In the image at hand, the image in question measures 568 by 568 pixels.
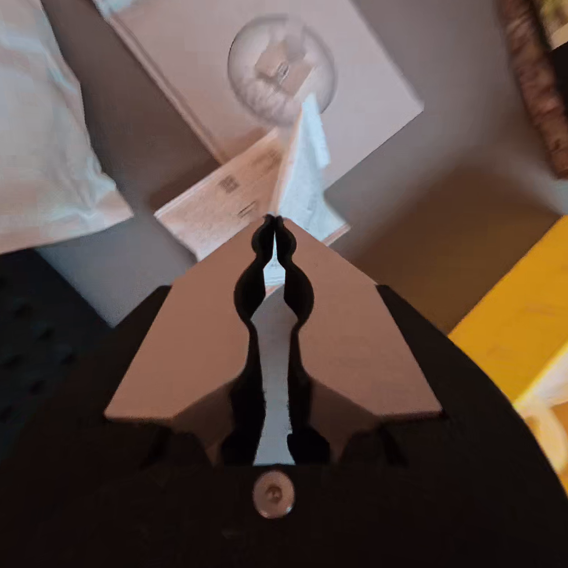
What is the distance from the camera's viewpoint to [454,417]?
6.7 centimetres

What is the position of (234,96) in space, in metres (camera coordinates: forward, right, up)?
(0.259, -0.039, 0.146)

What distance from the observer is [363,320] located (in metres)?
0.086

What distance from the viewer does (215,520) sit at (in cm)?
5.1

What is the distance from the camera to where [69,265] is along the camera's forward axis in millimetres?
241

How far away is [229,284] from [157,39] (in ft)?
0.802

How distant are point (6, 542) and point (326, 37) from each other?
0.334 meters

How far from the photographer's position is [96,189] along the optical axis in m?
0.222

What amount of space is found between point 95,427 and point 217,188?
0.210m

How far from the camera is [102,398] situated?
6.9cm

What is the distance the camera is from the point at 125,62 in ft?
0.782

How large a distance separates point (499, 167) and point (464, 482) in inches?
13.56

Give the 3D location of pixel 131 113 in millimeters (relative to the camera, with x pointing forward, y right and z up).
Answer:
(242, -111, 124)

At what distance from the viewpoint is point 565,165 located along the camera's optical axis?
0.325 m

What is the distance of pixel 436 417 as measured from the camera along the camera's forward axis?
0.067 m

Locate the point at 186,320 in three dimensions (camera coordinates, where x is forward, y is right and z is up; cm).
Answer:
(8.6, -2.3, -0.8)
